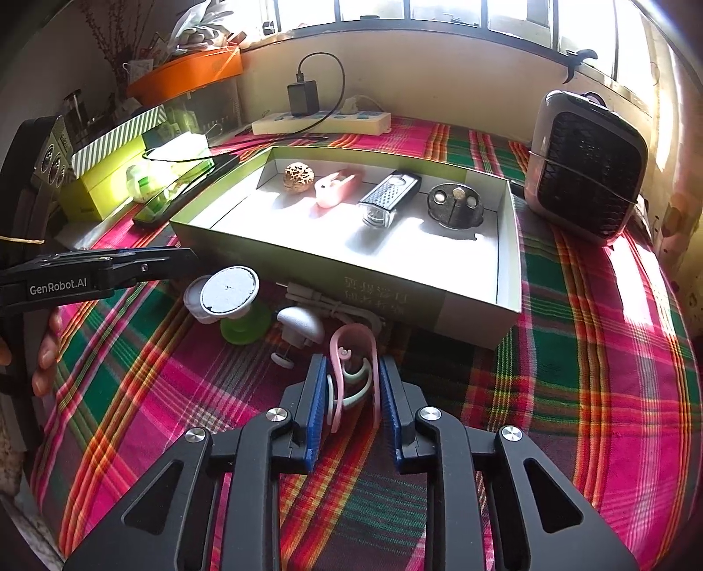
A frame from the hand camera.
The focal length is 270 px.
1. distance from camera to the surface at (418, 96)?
Looks like 40.2 centimeters.
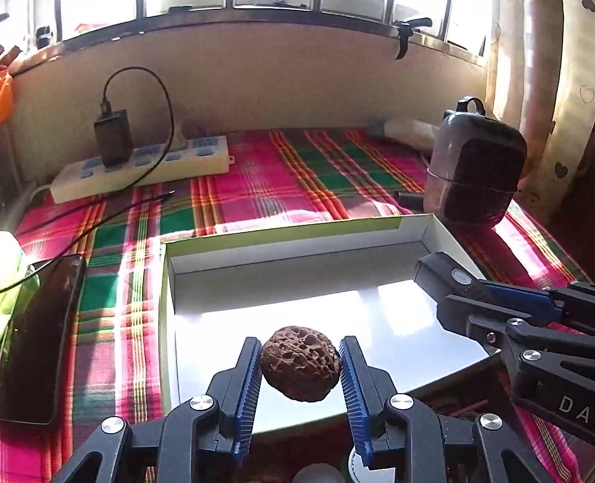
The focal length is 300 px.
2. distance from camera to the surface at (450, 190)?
Looks like 28.2 centimeters.
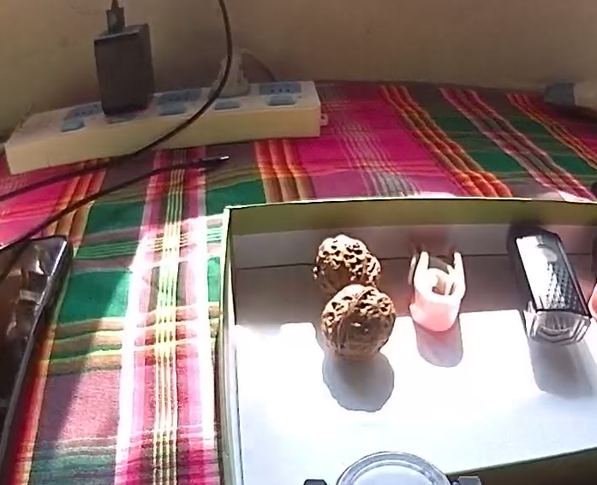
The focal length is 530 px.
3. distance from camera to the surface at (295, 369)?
Looks like 20.3 centimeters.
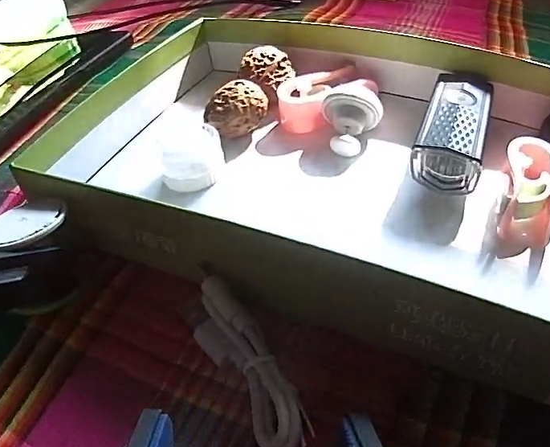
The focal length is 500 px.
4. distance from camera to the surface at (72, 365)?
Looks like 15.0 centimeters.
